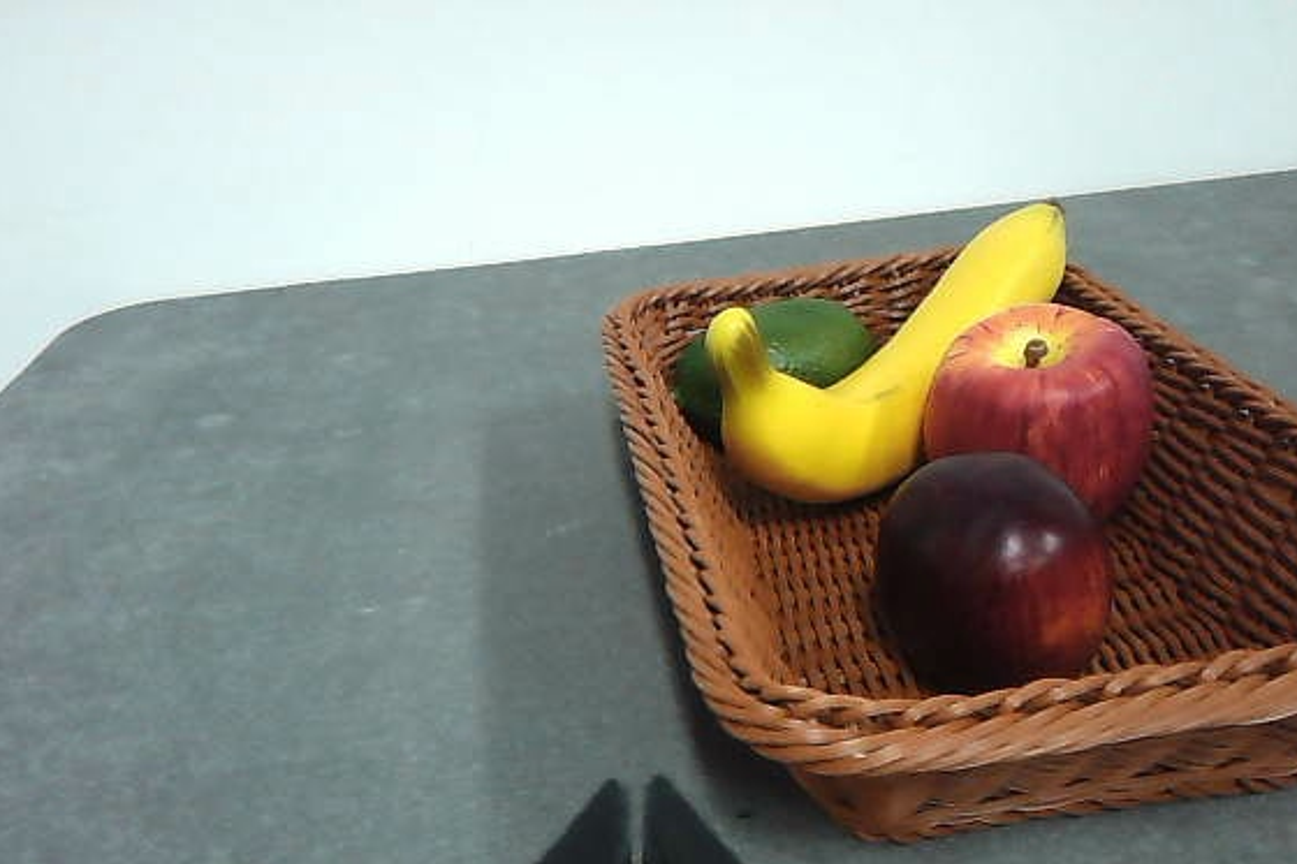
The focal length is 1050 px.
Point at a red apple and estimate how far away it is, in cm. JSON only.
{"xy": [1045, 381], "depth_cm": 31.8}
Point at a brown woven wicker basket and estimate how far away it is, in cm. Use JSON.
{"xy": [1219, 689], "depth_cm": 21.4}
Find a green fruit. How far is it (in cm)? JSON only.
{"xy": [818, 341], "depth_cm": 40.5}
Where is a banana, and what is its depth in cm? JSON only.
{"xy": [839, 441], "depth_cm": 35.0}
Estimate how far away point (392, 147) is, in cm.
65.0
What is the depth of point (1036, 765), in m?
0.235
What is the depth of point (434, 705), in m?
0.324
